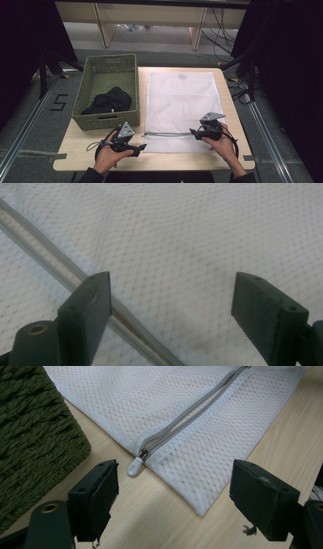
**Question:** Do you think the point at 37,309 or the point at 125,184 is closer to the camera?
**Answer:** point at 37,309

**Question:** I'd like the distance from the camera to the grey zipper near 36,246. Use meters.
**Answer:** 0.159

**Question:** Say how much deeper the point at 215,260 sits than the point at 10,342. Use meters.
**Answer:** 0.046

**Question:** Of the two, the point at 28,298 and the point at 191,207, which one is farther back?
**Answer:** point at 191,207

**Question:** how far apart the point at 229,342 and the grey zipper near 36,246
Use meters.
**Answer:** 0.161

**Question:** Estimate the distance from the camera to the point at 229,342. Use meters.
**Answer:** 0.146

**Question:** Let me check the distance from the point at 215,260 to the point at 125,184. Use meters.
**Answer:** 0.109

